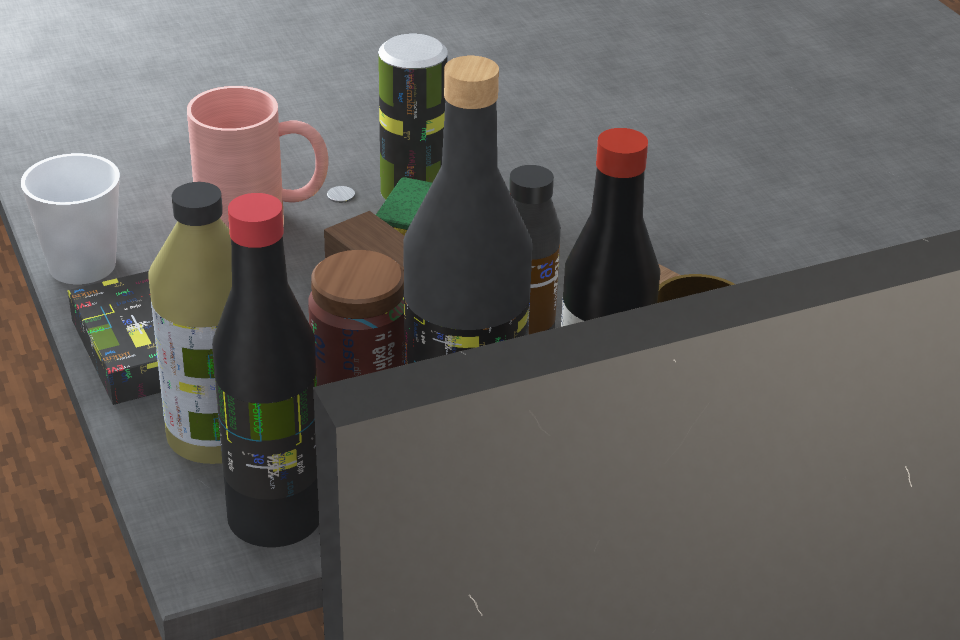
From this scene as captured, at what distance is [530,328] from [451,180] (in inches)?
10.63

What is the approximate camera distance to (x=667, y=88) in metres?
1.565

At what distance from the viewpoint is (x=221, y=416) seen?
103.5 cm

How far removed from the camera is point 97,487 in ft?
7.845

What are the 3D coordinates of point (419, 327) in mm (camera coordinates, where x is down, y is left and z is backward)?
(4, 36, -1027)

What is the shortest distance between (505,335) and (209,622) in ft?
0.816

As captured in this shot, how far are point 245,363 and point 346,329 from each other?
9.2cm

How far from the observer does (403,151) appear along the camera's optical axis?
53.40 inches

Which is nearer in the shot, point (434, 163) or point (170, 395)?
point (170, 395)

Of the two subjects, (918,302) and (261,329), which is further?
(261,329)

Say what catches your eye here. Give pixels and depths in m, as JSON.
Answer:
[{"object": "mug", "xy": [246, 147], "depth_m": 1.294}, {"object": "cup", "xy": [76, 225], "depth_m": 1.261}]

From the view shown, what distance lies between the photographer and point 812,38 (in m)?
1.651

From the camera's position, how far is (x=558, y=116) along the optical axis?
4.986 feet

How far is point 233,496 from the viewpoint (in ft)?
3.497

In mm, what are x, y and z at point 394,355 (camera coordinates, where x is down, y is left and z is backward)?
(22, 54, -1093)

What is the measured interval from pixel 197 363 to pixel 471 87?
274 mm

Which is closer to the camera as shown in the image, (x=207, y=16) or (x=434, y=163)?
(x=434, y=163)

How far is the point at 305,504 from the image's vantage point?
3.510ft
